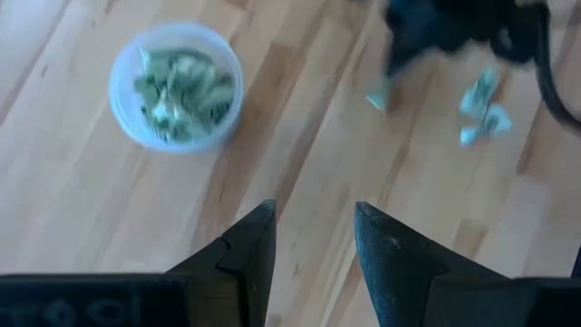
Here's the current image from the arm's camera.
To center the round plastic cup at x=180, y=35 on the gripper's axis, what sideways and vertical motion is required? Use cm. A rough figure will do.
10 centimetres left, then 7 centimetres up
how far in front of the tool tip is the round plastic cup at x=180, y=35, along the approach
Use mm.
About 166 millimetres
